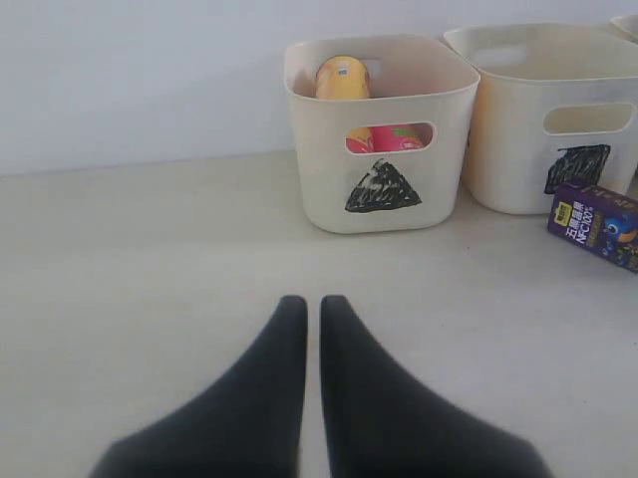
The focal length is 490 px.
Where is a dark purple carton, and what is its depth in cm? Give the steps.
Position in the image: (597, 222)
Opposite edges: (588, 250), (613, 191)
Size in pixels = sqrt((613 - 588)^2 + (250 - 191)^2) = 64 px
Real size ≈ 5.8 cm
Distance = focal length * real size / size in pixels = 490 * 5.8 / 64 = 44.4 cm
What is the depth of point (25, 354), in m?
0.396
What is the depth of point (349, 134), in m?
0.456
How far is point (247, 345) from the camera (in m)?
0.381
